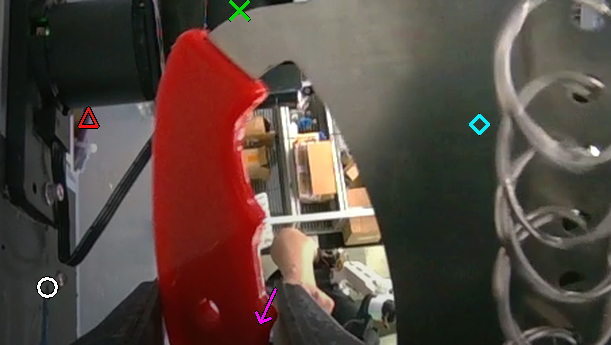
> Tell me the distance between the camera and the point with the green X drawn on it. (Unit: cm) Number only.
31.4
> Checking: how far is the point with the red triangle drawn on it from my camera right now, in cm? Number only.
43.2
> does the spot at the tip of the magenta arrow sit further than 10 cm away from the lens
Yes
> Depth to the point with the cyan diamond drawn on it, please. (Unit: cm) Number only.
11.4
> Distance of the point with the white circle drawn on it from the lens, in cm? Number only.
31.4
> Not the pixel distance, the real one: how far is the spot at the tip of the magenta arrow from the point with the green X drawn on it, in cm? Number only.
22.4
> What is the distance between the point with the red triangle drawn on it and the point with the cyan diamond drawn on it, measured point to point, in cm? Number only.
37.6
